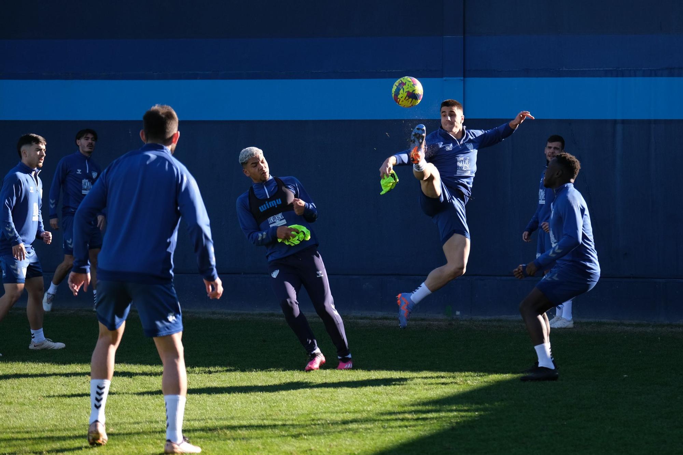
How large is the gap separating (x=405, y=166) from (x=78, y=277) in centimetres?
1223

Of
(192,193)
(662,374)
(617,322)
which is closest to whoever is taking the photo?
(192,193)

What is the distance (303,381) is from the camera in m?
12.9

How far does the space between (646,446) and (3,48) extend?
15279mm

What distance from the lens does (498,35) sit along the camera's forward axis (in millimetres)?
20828

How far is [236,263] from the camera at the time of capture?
71.3ft

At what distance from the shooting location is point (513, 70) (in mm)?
20875

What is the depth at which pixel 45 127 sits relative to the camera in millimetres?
22250

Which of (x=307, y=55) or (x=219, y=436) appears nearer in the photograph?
(x=219, y=436)

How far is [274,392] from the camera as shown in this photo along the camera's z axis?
12.1 m

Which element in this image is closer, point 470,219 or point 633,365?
point 633,365

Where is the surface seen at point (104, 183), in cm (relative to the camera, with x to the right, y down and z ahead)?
(-138, -26, 877)

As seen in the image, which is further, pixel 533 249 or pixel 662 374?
pixel 533 249

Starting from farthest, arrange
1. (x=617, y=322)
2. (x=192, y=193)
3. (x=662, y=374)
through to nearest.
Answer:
1. (x=617, y=322)
2. (x=662, y=374)
3. (x=192, y=193)

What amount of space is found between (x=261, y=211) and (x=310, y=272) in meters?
0.73

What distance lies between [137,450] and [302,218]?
18.0 feet

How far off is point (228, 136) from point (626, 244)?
584 centimetres

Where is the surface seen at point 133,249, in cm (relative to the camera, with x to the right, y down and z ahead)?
(-117, 12, 849)

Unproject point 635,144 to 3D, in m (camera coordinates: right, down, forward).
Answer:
(3.99, -1.12, 20.53)

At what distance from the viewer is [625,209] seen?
67.6ft

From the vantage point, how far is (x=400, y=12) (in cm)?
2108

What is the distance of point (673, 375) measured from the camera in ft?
43.5

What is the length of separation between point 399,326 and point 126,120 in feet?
18.2
